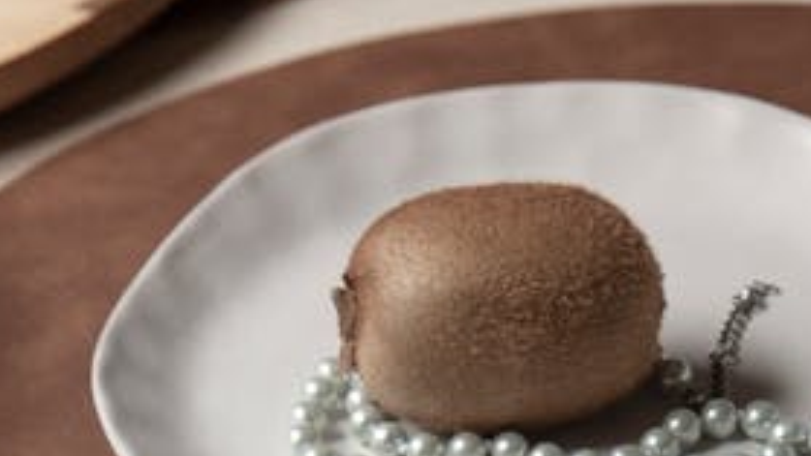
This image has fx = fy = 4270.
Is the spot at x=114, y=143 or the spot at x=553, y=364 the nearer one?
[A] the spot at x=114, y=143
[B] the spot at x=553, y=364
B
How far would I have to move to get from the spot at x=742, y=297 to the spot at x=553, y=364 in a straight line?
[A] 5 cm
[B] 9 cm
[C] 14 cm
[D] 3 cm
A
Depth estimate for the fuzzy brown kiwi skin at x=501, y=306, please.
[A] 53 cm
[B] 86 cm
B
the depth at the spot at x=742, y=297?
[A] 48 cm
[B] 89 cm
B
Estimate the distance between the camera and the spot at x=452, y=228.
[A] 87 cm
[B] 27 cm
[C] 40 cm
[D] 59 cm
A
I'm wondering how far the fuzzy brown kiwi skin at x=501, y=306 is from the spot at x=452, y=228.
2 cm
